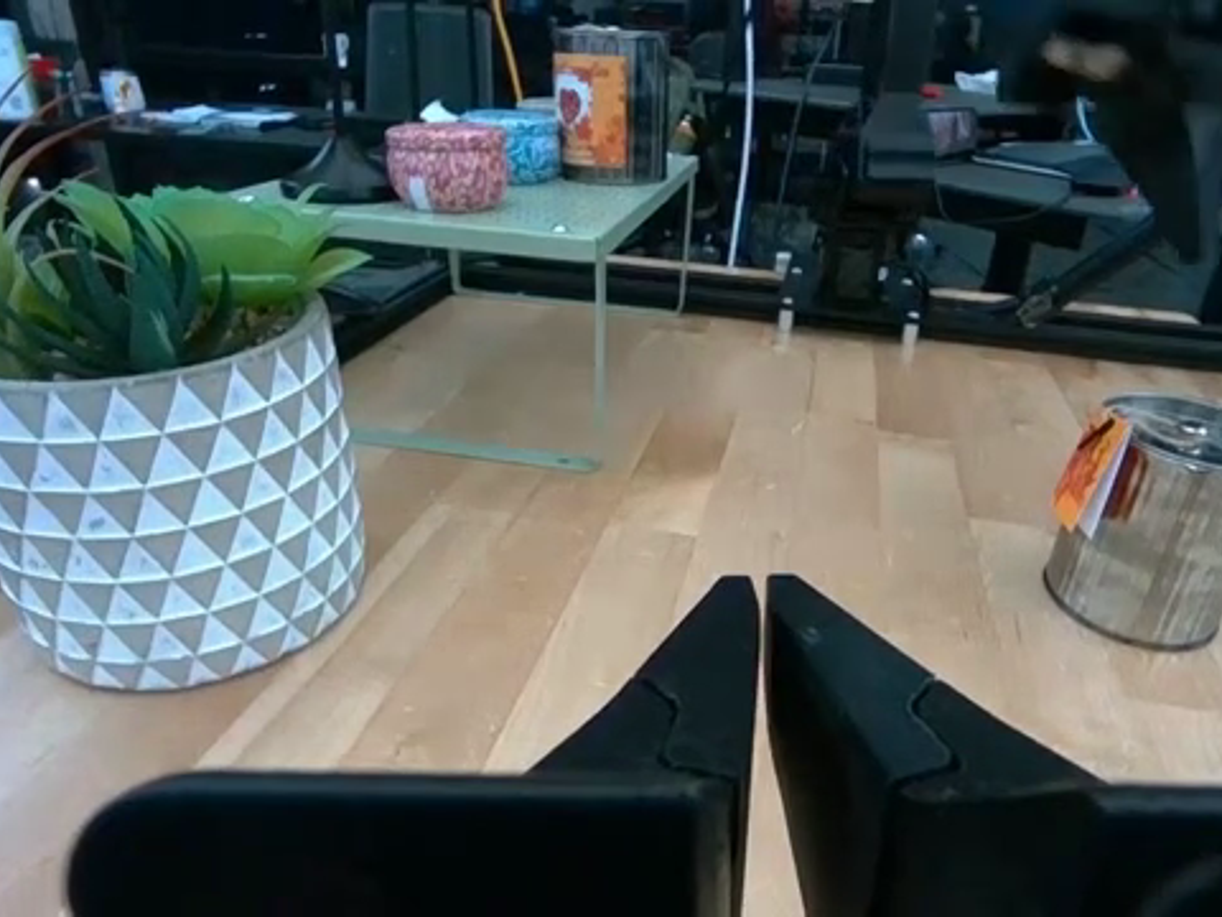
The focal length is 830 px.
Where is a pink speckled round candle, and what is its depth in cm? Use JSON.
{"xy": [446, 156], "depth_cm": 41.5}
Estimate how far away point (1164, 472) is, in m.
0.322
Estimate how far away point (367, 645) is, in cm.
32.7
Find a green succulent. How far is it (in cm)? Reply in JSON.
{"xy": [258, 240], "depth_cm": 27.4}
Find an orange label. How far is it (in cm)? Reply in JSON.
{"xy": [594, 75], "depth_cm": 51.4}
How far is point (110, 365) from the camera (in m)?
0.259
